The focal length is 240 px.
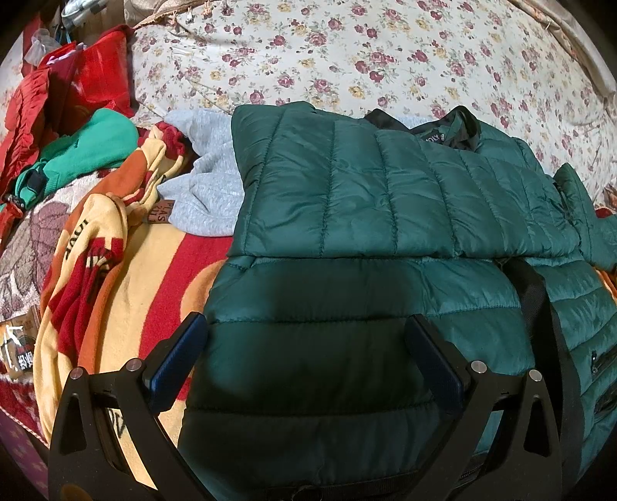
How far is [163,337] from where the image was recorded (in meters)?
0.14

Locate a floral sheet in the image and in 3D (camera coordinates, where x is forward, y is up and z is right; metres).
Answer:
(366, 58), at (0.293, 0.330, 0.104)

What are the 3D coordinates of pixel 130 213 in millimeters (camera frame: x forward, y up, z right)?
(224, 47, -209)

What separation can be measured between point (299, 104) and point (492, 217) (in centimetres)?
24.0

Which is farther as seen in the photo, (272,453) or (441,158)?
(441,158)

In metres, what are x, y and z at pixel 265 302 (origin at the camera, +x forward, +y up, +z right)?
(0.123, -0.026, -0.021)

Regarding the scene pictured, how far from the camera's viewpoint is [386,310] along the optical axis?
0.392 feet

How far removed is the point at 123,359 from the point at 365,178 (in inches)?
9.19

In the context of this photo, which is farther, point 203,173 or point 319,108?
point 319,108

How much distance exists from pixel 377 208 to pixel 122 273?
24.7 centimetres

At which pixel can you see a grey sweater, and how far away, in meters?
(208, 180), 0.264 meters

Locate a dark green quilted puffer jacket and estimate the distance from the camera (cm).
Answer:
(385, 200), 15.8 cm

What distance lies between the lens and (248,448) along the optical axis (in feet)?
0.23

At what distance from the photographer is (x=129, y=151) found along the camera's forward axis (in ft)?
0.84

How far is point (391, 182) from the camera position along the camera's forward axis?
170 mm

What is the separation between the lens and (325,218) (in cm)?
14.8

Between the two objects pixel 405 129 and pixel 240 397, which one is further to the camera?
pixel 405 129

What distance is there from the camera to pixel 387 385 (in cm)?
9.1

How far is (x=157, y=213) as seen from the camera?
249mm

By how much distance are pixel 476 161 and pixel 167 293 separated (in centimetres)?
33.1
